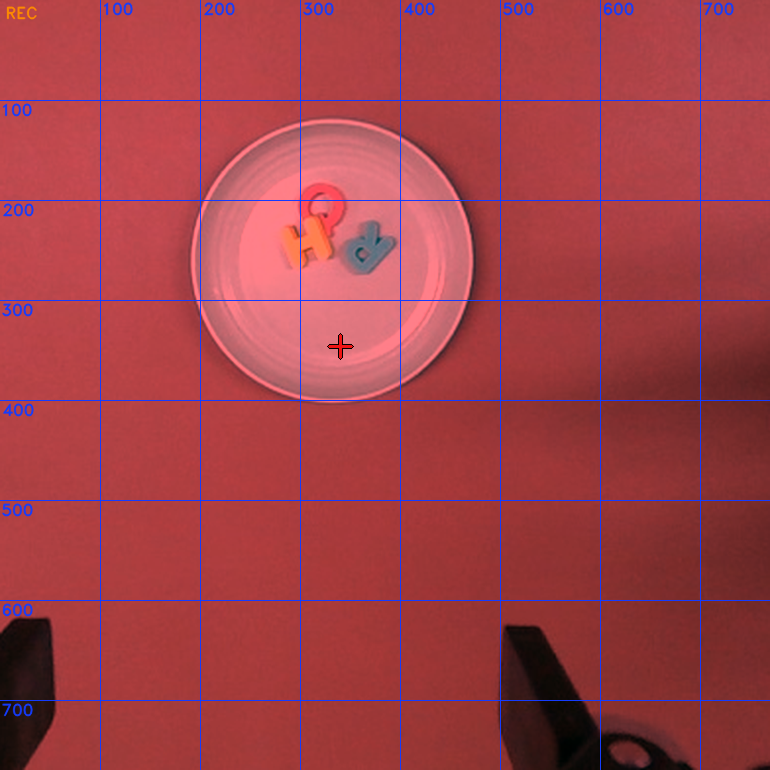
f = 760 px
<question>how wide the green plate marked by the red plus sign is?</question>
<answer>200 mm</answer>
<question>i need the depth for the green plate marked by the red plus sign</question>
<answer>568 mm</answer>
